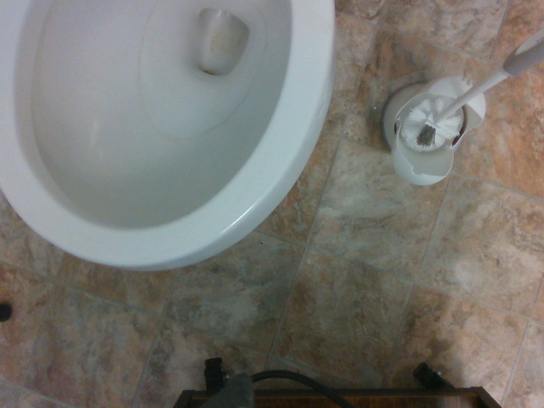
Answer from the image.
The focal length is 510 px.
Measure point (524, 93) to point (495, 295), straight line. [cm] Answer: 34.0
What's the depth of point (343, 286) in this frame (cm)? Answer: 87.5
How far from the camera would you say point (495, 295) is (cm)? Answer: 86.0
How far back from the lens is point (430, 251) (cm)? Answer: 86.8
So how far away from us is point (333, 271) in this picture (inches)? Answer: 34.5
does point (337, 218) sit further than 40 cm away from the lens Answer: yes
